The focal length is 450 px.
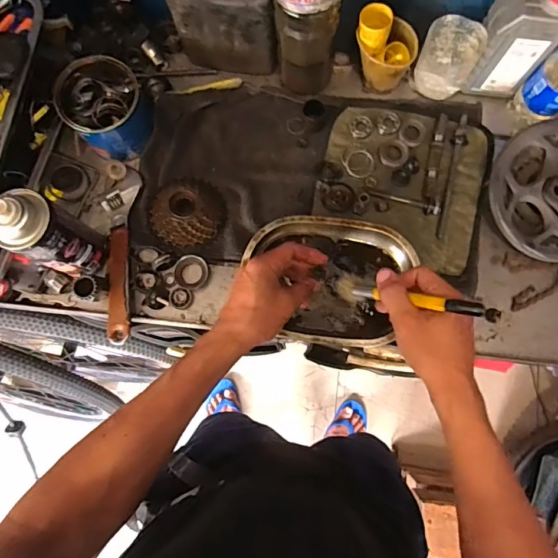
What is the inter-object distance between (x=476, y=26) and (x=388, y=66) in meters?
0.119

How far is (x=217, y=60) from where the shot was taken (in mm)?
616

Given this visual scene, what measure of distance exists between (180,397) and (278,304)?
0.130 metres

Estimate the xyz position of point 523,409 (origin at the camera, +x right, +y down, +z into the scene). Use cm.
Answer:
(72.3, 38.2, 133.0)

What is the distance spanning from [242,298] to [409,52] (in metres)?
0.383

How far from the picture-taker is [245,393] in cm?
139.9

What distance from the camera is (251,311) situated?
0.452 m

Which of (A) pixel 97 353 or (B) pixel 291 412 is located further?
(B) pixel 291 412

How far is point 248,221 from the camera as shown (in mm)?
608

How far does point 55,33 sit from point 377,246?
0.546m

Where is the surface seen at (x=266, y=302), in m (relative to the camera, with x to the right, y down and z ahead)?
(-0.012, 0.023, 0.460)

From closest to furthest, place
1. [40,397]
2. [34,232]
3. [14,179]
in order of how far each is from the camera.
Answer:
[34,232]
[14,179]
[40,397]

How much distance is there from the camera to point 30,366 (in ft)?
3.500

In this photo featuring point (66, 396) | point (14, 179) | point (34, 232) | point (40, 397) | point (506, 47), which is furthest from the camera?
point (40, 397)

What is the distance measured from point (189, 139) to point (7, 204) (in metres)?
0.268

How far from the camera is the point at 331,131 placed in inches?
24.57

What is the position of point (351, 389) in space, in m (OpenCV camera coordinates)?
(0.220, 0.330, 1.376)

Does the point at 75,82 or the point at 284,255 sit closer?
the point at 284,255

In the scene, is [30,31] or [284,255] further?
[30,31]

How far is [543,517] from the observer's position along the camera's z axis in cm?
122.3

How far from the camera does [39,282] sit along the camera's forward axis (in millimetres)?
600

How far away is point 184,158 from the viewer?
0.630m
